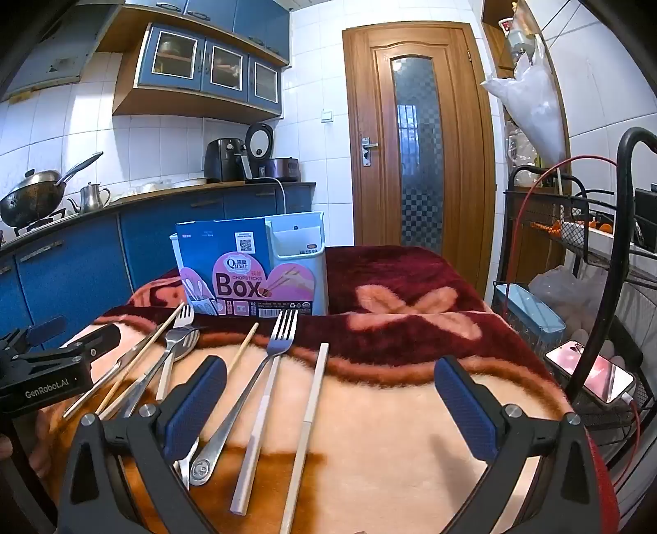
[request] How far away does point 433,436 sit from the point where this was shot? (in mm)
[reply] 123 mm
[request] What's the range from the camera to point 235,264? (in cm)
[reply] 25.6 cm
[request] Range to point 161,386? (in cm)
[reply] 15.6 cm
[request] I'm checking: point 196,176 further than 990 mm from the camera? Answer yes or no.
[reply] yes
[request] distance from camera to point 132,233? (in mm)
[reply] 604 mm
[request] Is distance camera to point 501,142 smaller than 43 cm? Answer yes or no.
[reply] no
